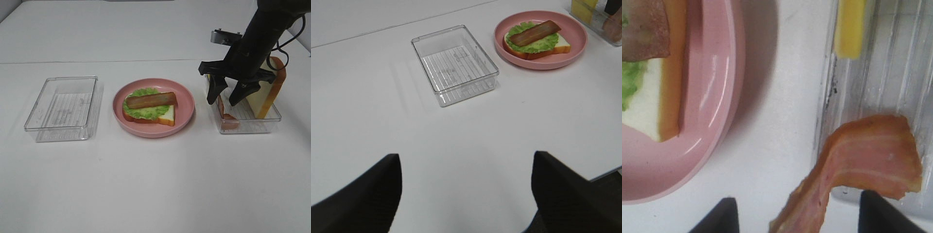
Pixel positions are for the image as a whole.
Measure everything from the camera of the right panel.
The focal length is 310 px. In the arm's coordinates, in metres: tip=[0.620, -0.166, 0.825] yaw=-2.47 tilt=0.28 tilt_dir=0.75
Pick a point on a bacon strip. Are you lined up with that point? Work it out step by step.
Bacon strip: pixel (866, 166)
Going straight down, the gripper lands at: (793, 216)
Offset right in the image ≈ 0.026 m
Offset up in the image ≈ -0.006 m (measured in the arm's xy plane; from this camera angle, the point appears above the landing spot)
Image right, in the arm's axes = (cos(yaw), sin(yaw)) = (cos(-2.47), sin(-2.47)) = (-0.783, -0.622)
Image up, in the arm's axes = (-sin(yaw), cos(yaw)) = (0.622, -0.783)
Move = offset right · image right + offset up · image up = 0.026 · (-0.783, -0.622) + (-0.006) · (0.622, -0.783) = (-0.024, -0.011) m
Target = tip + move = (0.620, -0.166) + (-0.024, -0.011) = (0.596, -0.177) m
Distance to move = √((-0.024)² + (-0.011)²) = 0.026 m
Lined up (within 0.02 m)? 0.026 ≥ 0.02, so no
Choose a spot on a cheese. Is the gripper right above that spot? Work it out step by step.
Cheese: pixel (850, 27)
Going straight down, the gripper lands at: (793, 216)
Offset right in the image ≈ 0.016 m
Offset up in the image ≈ 0.070 m
Image right, in the arm's axes = (cos(yaw), sin(yaw)) = (cos(-2.47), sin(-2.47)) = (-0.783, -0.622)
Image up, in the arm's axes = (-sin(yaw), cos(yaw)) = (0.622, -0.783)
Move = offset right · image right + offset up · image up = 0.016 · (-0.783, -0.622) + 0.070 · (0.622, -0.783) = (0.031, -0.065) m
Target = tip + move = (0.620, -0.166) + (0.031, -0.065) = (0.651, -0.231) m
Distance to move = √(0.031² + (-0.065)²) = 0.072 m
Lined up (within 0.02 m)? 0.072 ≥ 0.02, so no
